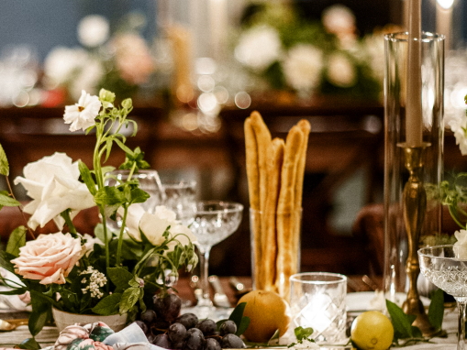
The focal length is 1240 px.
In real life, the breadstick located at column 261, row 195 is about 0.21 meters long.
The object referred to as the gold candlestick located at column 414, row 231 is roughly 0.22 meters long.
From the image, the width of the bundle of breadsticks located at column 274, row 201 is estimated at 0.06 meters.
The longest visible dimension of the bundle of breadsticks located at column 274, row 201 is 0.23 meters.
The depth at the gold candlestick located at column 414, row 231 is 1.42 meters.
